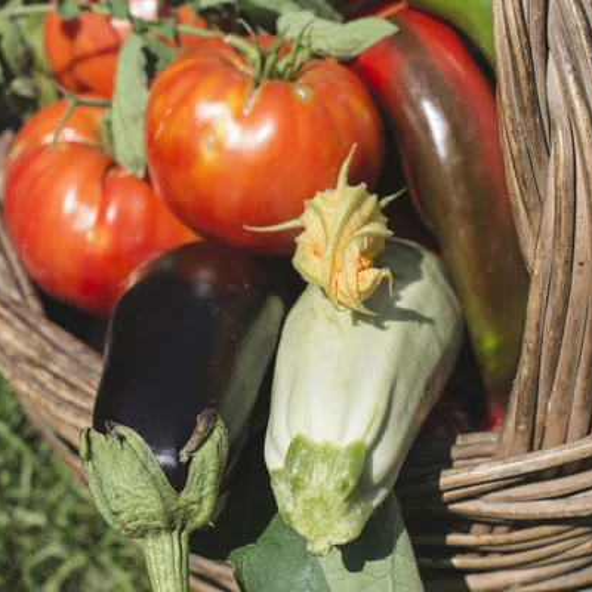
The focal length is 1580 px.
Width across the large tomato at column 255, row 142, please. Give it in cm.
8.9 cm
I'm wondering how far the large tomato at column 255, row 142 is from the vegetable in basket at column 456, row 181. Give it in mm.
78 mm
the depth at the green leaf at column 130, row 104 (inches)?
25.9 in
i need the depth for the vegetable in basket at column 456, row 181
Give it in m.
0.597 m
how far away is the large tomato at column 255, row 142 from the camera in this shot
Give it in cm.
58.8 cm
